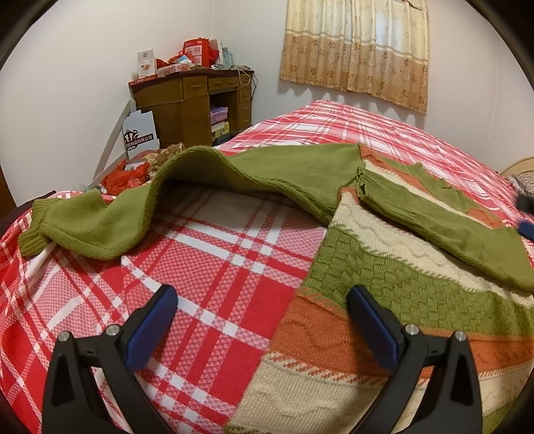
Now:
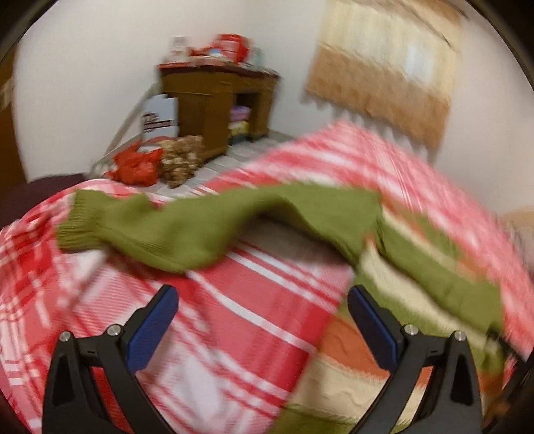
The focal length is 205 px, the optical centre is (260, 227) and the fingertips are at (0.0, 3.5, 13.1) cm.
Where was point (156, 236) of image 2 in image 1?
[94, 226]
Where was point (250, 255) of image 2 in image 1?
[188, 230]
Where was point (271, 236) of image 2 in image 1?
[215, 205]
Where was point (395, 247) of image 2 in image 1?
[383, 197]
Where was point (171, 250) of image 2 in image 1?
[108, 238]
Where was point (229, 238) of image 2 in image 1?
[153, 211]
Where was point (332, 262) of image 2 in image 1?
[297, 224]
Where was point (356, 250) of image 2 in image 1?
[329, 204]
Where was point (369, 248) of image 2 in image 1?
[347, 200]
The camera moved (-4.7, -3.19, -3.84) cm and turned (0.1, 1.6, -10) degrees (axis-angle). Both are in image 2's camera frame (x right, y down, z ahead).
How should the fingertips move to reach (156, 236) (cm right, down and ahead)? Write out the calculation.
In image 1: (94, 226)
Lens distortion: too large to triangulate
Estimated depth ≈ 16.3 cm
Right of the camera ≈ -9.1 cm
Down from the camera ≈ 0.8 cm
Offset = (right, down, depth) - fingertips = (-9.1, 0.8, 16.3) - (0.0, 3.5, 13.1) = (-9.1, -2.7, 3.2) cm
Between the fingers? no
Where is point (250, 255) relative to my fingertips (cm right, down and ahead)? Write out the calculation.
In image 1: (188, 230)
Lens distortion: small
Without the rotation = (188, 230) rotated by (-0.1, -1.6, 10) degrees = (182, 217)
Shift in x = 182 - 250 = -68 px
Pixels from centre = 182 - 260 = -78 px
Depth = (focal length × move right - pixels from centre × move ahead) / shift = (205 × (-4.7) - (-78) × (-3.84)) / (-68) = (-963.5 - 299.52) / (-68) = -1263.02 / (-68) = 18.6 cm
Right of the camera = (x - centre x) × depth / focal length = (250 - 260) × 18.6 / 205 = -0.9 cm
Down from the camera = (y - centre y) × depth / focal length = (255 - 227) × 18.6 / 205 = 2.5 cm
Offset = (right, down, depth) - fingertips = (-0.9, 2.5, 18.6) - (0.0, 3.5, 13.1) = (-0.9, -1.0, 5.5) cm
Between the fingers? no
